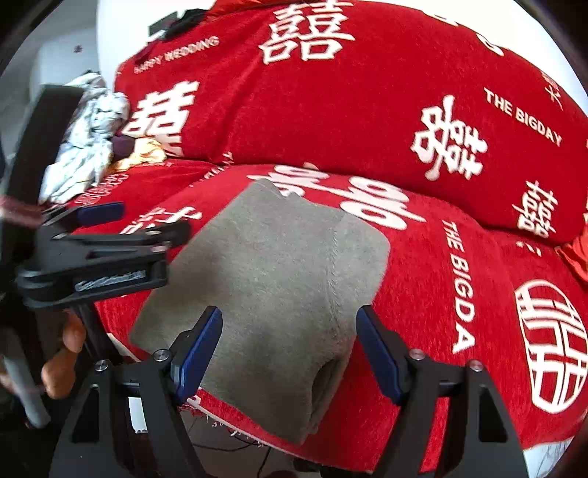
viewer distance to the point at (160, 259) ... 96 millimeters
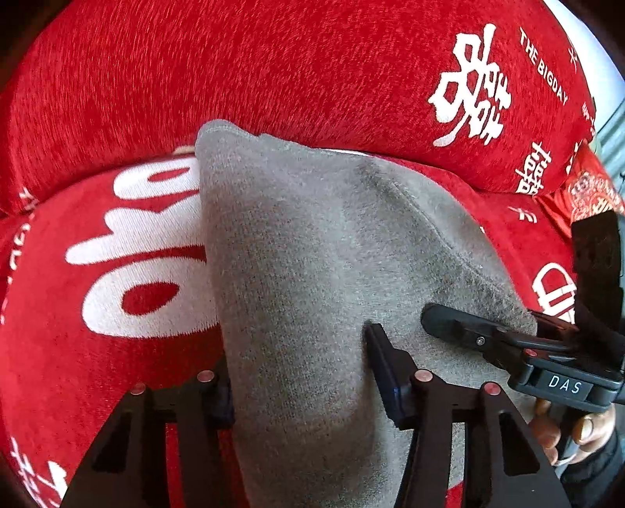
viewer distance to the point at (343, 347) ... 98 millimeters
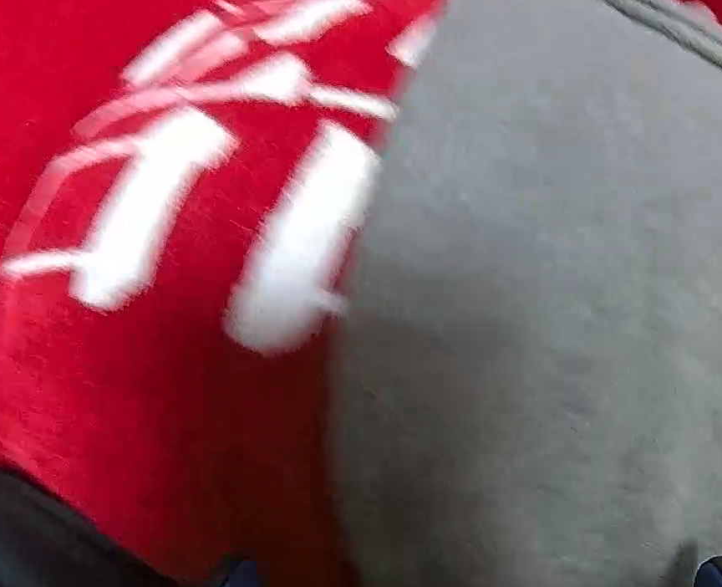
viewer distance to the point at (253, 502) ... 101 millimeters
